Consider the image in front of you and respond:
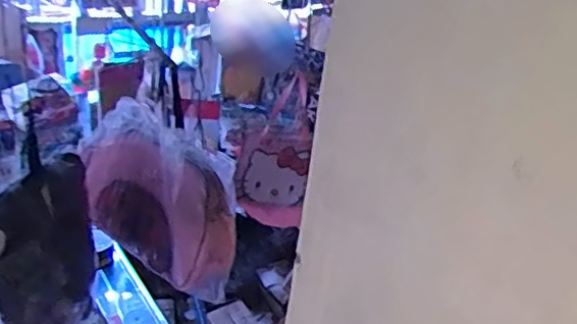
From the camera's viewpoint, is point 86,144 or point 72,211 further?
point 86,144

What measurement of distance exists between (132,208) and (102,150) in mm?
145

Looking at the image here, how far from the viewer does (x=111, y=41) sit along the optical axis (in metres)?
2.314

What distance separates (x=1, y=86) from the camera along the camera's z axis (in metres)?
2.185

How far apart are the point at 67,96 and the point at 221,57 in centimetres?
62.2

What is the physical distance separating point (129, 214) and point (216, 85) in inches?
50.94

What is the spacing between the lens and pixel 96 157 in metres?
1.394

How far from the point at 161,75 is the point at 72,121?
3.506ft

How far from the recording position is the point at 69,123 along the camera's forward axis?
2.619 meters

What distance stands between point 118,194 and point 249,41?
1253 millimetres

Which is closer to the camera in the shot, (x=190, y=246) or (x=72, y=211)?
(x=72, y=211)

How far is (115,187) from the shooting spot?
1.377 metres

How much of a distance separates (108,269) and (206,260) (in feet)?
4.370

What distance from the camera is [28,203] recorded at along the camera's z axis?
1176mm

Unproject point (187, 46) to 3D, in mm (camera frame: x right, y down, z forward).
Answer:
(-393, -448, 2396)

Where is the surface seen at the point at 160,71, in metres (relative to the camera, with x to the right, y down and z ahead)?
(-0.354, -0.250, 1.711)

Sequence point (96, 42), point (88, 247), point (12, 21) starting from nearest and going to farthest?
1. point (88, 247)
2. point (12, 21)
3. point (96, 42)

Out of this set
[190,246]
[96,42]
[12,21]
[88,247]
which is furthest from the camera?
[96,42]

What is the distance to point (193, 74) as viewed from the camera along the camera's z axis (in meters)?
2.191

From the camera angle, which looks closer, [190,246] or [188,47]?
[190,246]

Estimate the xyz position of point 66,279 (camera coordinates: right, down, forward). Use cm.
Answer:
(-44.1, 23.4, 123.0)

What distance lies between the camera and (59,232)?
117.8 cm

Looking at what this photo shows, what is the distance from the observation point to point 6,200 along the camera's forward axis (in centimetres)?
116.8
